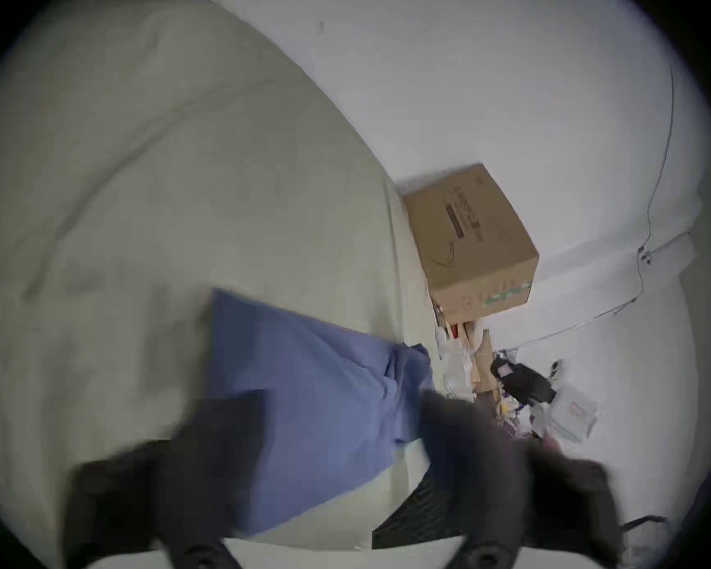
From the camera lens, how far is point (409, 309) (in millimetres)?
556

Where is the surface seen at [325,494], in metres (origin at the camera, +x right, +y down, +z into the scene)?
(-0.025, 0.194, 0.155)

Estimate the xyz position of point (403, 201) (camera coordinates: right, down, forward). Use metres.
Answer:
(0.265, -0.450, 1.204)

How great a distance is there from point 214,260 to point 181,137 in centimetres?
13.6

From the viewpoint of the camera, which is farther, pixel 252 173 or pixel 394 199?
pixel 394 199

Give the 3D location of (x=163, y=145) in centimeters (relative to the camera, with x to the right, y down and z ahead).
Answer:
(-16.4, -12.6, 13.2)

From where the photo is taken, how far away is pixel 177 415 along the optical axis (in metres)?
0.094

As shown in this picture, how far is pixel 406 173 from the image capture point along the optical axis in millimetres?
1082

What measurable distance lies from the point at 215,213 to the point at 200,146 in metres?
0.083

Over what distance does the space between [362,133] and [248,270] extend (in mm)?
953

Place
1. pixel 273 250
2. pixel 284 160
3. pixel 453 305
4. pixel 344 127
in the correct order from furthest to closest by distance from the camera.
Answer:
pixel 453 305 > pixel 344 127 > pixel 284 160 > pixel 273 250

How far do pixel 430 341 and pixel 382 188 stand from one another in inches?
21.61

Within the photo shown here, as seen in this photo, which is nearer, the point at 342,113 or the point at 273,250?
the point at 273,250

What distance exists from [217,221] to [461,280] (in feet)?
3.004

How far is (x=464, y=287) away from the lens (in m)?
0.888

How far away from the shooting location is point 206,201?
16.3 cm

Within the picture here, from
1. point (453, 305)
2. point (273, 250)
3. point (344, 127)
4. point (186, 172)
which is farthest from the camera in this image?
point (453, 305)

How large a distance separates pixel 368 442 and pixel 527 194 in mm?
1631

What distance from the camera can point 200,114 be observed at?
176 mm

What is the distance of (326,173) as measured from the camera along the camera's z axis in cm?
40.5

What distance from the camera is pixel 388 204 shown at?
789 mm

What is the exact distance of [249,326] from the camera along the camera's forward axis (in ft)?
0.516
